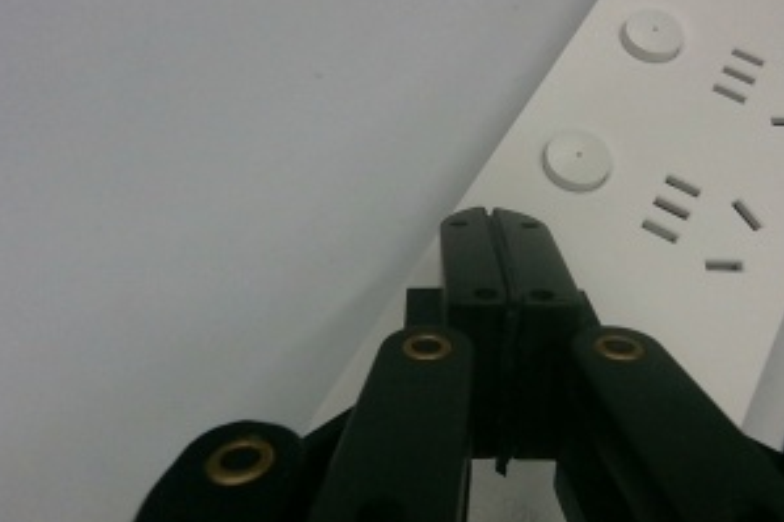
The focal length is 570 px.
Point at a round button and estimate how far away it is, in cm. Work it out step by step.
Position in the image: (651, 32)
Opposite edges: (622, 36), (683, 36)
Apparent size = 683 - 622 = 61 px
Physical size ≈ 1.5 cm
Distance from the camera = focal length · physical size / apparent size = 570 · 1.5 / 61 = 14.0 cm
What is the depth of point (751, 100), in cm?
13.2
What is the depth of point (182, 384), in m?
0.135
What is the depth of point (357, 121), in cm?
16.6
